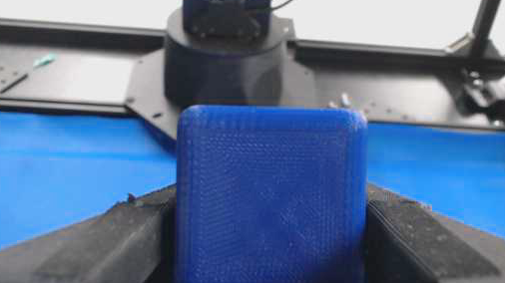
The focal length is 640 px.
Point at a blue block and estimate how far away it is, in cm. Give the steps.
Pixel: (270, 178)
Endpoints: (178, 203), (365, 207)
Span in pixels = sqrt((365 - 178)^2 + (207 - 203)^2) = 187 px
True span: about 3.9 cm
Distance = focal length * true span / span in pixels = 640 * 3.9 / 187 = 13.3 cm
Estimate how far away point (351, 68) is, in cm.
79.0
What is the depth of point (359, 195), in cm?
13.2
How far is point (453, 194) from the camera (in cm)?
61.9
